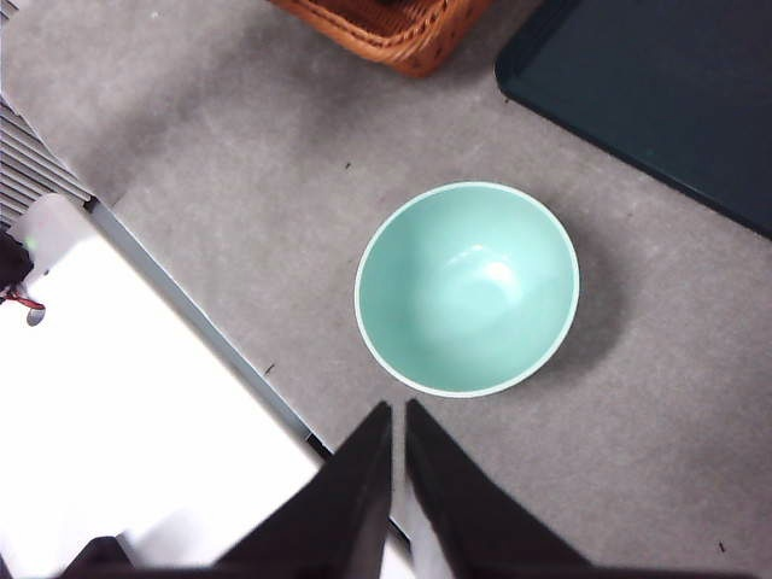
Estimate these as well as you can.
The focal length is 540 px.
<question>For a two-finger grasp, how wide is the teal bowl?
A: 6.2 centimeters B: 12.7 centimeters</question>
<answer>B: 12.7 centimeters</answer>
